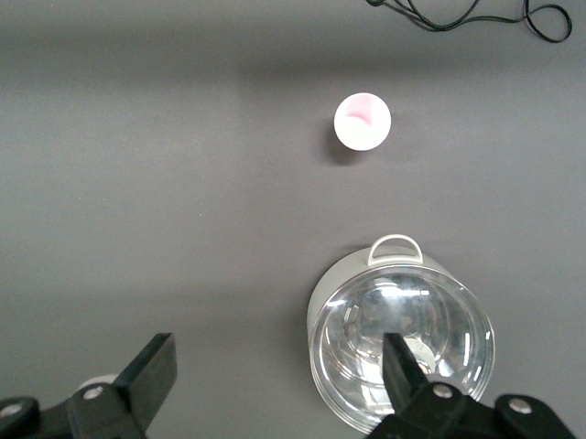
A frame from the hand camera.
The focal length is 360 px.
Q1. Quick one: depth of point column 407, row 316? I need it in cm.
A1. 56.9 cm.

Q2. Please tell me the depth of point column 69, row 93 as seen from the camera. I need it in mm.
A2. 567 mm.

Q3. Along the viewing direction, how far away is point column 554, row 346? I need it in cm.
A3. 58.8 cm.

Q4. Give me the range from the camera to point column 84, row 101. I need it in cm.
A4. 56.7 cm.

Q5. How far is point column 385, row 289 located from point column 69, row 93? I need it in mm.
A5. 597 mm.

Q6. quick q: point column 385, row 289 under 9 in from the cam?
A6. No.

